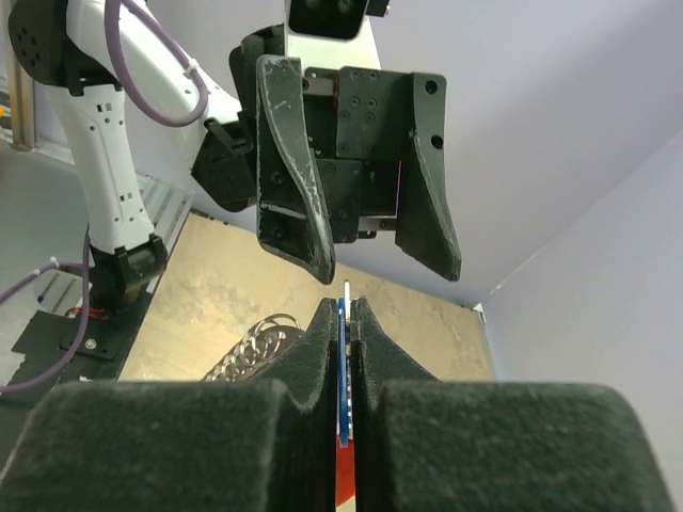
What is the distance between the camera and the blue-headed key at 343,363? (Unit: centimetres) Leave out the unit.
9.2
Point 204,84 or point 61,415, farther from camera?
point 204,84
I'd like the distance from the camera to point 553,274. (Unit: centimetres) Leave out the unit.
89.9
Depth of point 138,265 from the viewer? (Unit: centimetres) Leave out the unit.
54.1
Which is closer to the camera if you compare point 527,75 and point 42,420?
point 42,420
What depth would a depth sensor at the camera report for point 639,30? (Unit: centimetres) Leave out the unit.
63.3
